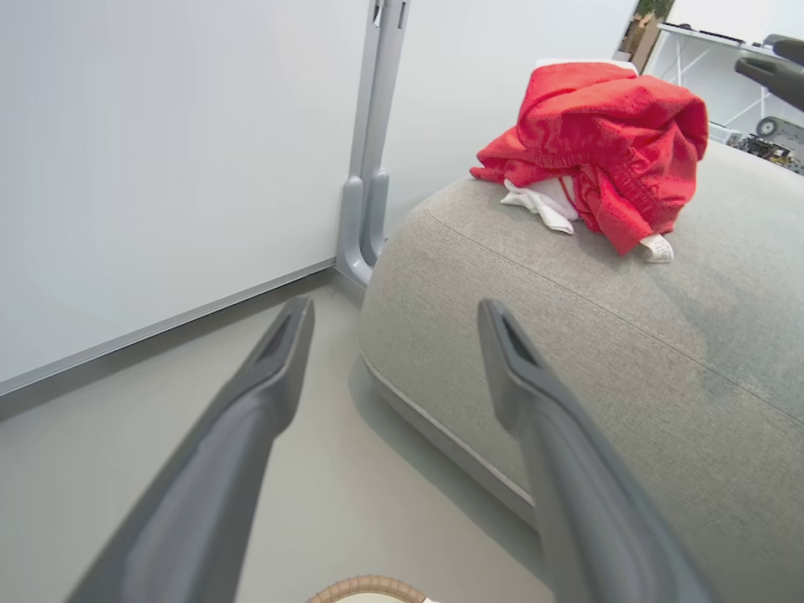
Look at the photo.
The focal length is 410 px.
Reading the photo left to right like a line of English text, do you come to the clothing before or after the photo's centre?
after
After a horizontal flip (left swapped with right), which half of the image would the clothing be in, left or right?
left
